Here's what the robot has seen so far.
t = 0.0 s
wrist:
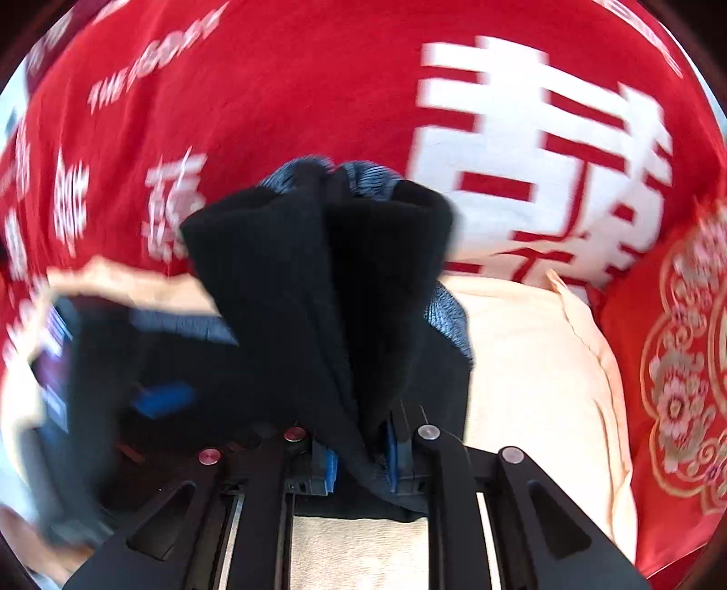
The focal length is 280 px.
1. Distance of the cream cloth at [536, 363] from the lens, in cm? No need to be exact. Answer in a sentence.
The distance between the camera and the cream cloth at [536, 363] comes out to 22 cm.
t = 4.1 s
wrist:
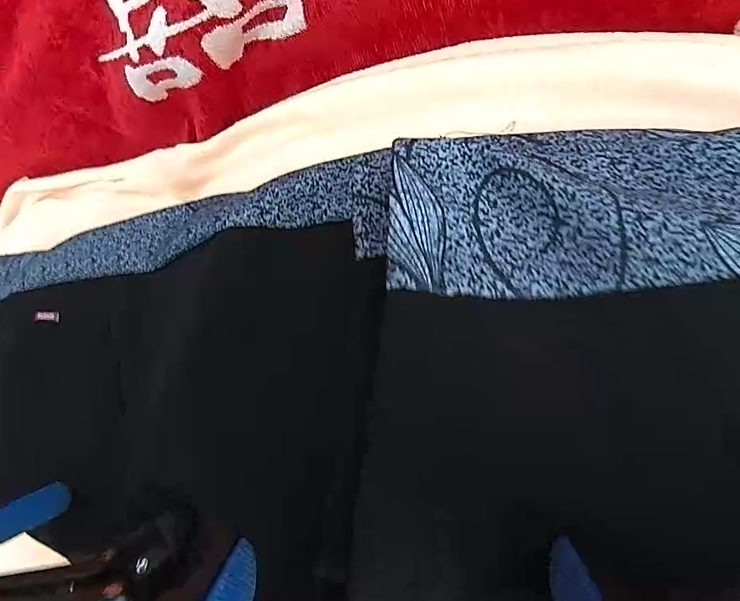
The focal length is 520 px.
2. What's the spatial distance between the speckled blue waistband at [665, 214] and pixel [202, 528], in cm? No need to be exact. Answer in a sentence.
The speckled blue waistband at [665, 214] and pixel [202, 528] sit about 19 cm from each other.
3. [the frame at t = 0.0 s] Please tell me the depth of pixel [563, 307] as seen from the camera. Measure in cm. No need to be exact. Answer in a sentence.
The distance between the camera and pixel [563, 307] comes out to 26 cm.
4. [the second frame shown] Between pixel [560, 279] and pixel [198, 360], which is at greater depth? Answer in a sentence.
Of pixel [560, 279] and pixel [198, 360], the one farther from the camera is pixel [198, 360].
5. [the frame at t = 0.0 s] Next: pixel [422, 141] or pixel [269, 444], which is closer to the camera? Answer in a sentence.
Between pixel [422, 141] and pixel [269, 444], the one that comes first in depth is pixel [269, 444].
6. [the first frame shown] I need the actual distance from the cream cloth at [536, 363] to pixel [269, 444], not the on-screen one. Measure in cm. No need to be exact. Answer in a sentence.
The cream cloth at [536, 363] and pixel [269, 444] sit about 25 cm from each other.
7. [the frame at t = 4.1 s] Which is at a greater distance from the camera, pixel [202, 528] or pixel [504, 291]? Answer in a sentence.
Out of pixel [202, 528] and pixel [504, 291], the one further from the camera is pixel [202, 528].
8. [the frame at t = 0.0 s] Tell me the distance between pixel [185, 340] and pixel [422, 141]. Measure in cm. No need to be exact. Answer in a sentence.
A string stretched from pixel [185, 340] to pixel [422, 141] would measure 28 cm.
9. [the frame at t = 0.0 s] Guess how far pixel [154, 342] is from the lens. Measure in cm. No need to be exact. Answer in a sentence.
Along the camera's viewing axis, pixel [154, 342] is 24 cm out.
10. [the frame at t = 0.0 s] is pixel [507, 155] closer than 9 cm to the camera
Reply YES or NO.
NO
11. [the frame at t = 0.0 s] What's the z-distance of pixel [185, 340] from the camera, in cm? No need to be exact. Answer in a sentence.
Along the camera's viewing axis, pixel [185, 340] is 24 cm out.
